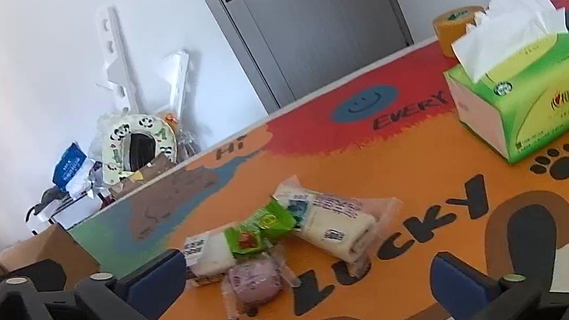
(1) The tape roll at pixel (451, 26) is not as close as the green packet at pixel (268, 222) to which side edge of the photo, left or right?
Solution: left
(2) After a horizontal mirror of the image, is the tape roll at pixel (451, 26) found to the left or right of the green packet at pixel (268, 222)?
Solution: left
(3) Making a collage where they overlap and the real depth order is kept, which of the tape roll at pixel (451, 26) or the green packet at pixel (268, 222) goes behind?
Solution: the tape roll
